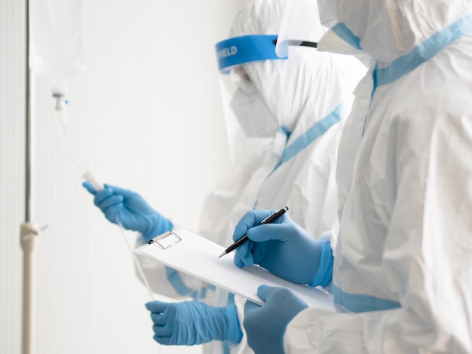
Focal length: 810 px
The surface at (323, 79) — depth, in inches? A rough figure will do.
Approximately 57 in
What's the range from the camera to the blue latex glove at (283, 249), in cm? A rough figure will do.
Approximately 116 cm
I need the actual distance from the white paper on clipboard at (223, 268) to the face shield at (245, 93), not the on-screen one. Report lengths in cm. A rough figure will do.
Approximately 53 cm
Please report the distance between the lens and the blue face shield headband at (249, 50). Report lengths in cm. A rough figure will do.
Approximately 147 cm
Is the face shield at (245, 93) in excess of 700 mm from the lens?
Yep
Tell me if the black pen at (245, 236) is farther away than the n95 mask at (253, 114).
Nope
